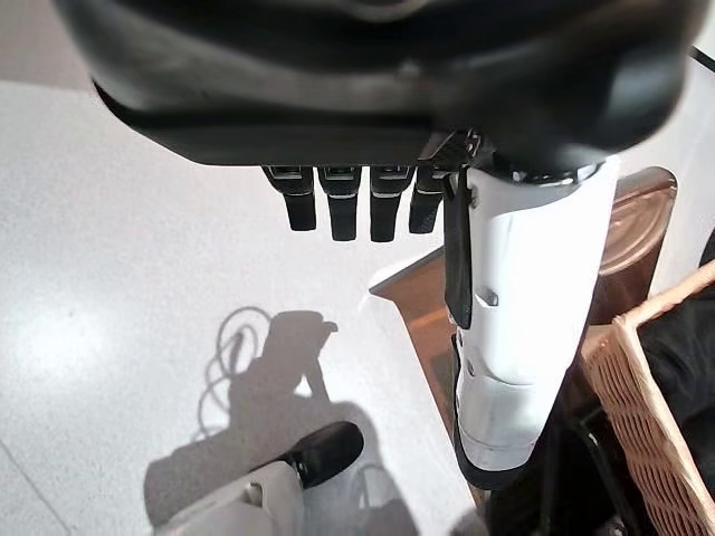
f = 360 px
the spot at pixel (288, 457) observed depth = 0.47 m.
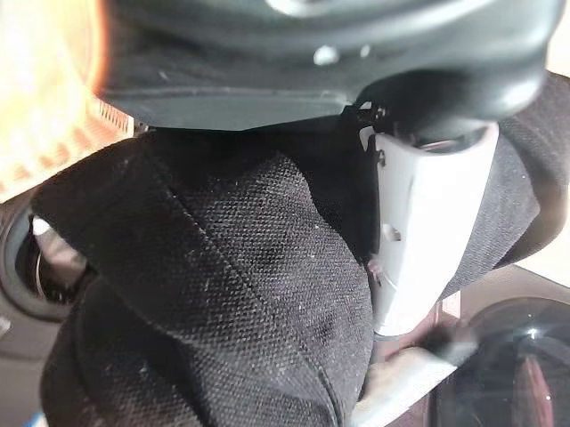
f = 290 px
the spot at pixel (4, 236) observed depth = 0.42 m.
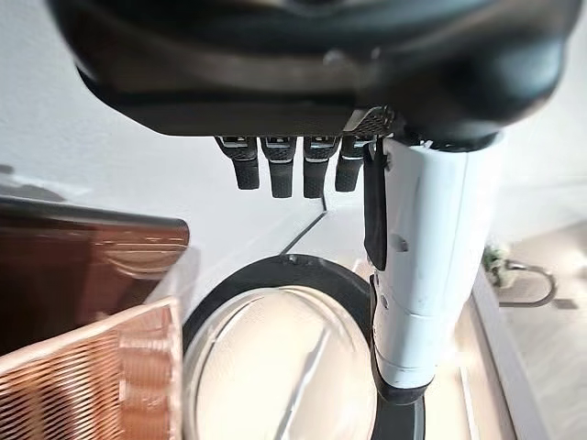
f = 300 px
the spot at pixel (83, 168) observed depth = 0.56 m.
